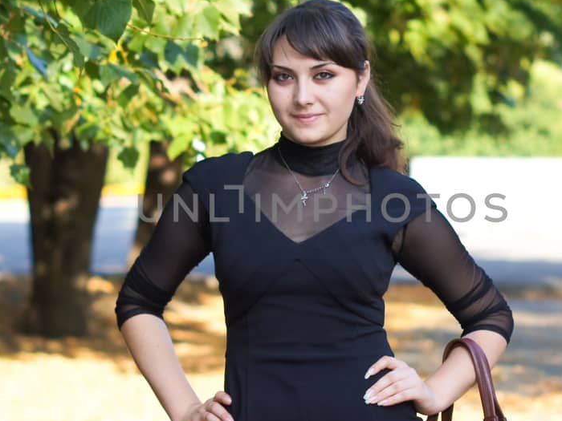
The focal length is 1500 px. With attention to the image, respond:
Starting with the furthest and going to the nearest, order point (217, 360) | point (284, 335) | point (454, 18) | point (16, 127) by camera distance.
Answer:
point (217, 360), point (454, 18), point (16, 127), point (284, 335)

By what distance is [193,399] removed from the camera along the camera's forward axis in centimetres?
287

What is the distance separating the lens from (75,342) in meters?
15.5

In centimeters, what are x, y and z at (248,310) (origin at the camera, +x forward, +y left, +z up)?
(275, 6, -18)

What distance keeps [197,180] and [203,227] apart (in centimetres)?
9

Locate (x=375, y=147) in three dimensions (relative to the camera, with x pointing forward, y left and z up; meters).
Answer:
(2.86, -0.18, 0.12)

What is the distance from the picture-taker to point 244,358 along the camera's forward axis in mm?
2766

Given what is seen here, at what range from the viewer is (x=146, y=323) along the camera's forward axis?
2907mm

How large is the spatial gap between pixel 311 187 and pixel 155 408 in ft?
29.6

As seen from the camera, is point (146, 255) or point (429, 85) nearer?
point (146, 255)

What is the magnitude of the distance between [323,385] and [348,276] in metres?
0.20

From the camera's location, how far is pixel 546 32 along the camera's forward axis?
14.4 metres

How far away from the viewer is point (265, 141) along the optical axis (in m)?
6.17

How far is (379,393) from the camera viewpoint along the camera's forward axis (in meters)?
2.73

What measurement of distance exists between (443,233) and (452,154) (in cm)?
4880

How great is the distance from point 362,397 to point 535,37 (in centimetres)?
1142

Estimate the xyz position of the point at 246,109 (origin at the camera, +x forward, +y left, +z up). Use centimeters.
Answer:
(618, 14, 42)

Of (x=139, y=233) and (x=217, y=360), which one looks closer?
(x=217, y=360)

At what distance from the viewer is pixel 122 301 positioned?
2.90 meters

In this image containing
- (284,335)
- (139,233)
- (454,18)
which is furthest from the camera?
(139,233)

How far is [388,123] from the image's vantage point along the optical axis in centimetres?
290

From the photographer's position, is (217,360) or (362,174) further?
(217,360)

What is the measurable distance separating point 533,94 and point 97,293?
118 feet
